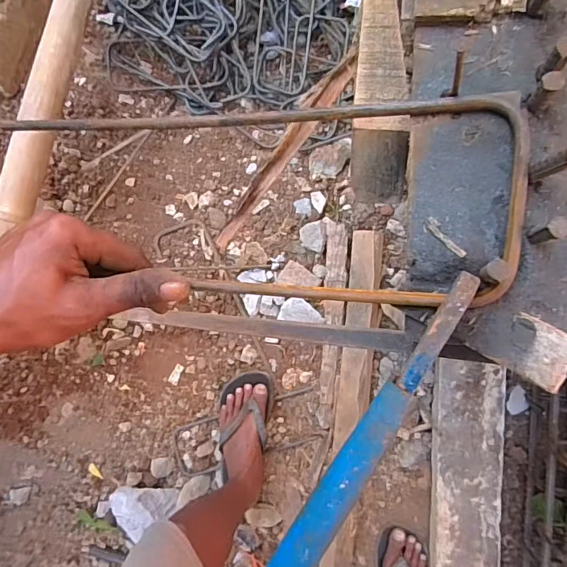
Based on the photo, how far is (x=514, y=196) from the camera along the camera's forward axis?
23.5 cm

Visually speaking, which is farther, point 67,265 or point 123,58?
point 123,58

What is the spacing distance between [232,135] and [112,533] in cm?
94.5

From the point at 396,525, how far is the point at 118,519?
603 millimetres

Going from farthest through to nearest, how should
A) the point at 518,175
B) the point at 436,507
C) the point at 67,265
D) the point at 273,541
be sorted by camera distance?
the point at 273,541 > the point at 436,507 > the point at 67,265 > the point at 518,175

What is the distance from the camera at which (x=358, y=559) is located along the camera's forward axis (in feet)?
3.305

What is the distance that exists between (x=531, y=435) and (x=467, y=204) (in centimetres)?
82.2

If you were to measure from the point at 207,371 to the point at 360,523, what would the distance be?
48.4 cm

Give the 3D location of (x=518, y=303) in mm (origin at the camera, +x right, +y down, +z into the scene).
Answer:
(128, 11, 242)

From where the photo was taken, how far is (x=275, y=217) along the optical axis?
1.039 m

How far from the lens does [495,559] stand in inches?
35.05

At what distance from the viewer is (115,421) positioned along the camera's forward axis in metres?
1.024

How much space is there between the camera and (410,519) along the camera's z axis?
995 millimetres

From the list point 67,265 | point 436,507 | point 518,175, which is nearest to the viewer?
point 518,175

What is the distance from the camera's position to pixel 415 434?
3.263 feet

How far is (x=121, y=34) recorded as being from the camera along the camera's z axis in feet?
3.503

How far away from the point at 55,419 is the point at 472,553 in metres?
0.906

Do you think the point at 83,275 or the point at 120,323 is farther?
the point at 120,323

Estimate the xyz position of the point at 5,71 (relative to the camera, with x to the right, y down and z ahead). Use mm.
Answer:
(-590, -449, 952)

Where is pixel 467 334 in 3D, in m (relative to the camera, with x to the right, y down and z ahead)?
(0.103, 0.029, 0.251)

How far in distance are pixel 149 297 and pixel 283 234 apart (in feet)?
2.486

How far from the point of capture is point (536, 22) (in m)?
0.244

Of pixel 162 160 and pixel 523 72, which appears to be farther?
pixel 162 160
